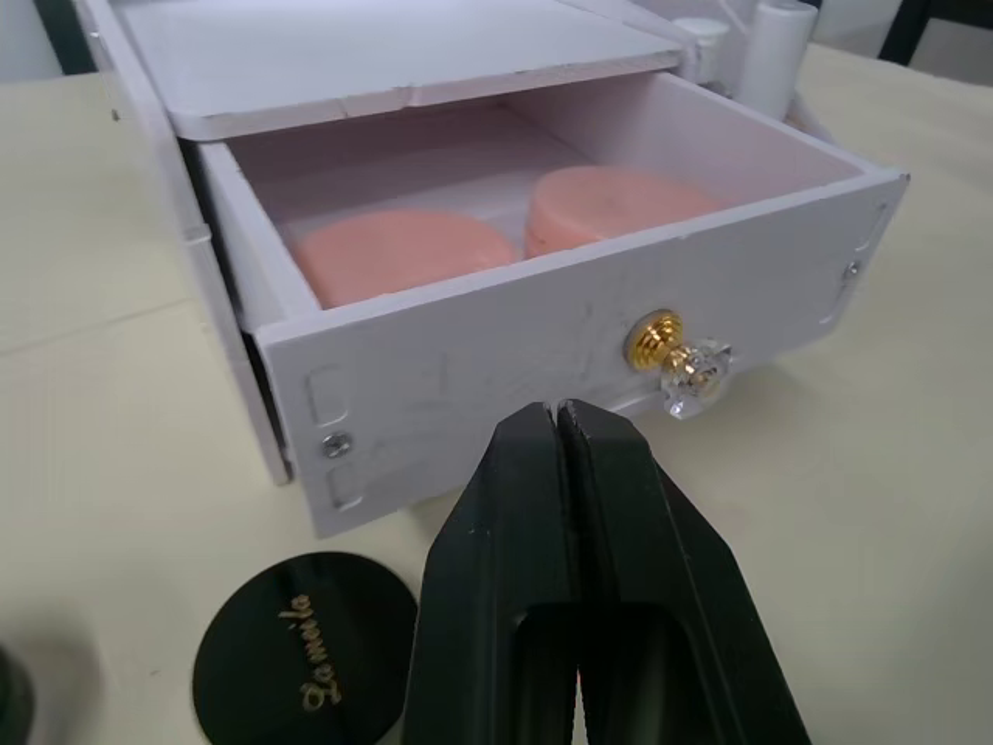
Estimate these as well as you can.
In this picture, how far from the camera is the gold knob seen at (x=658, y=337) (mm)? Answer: about 127 mm
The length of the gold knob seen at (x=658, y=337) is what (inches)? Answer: about 0.6 in
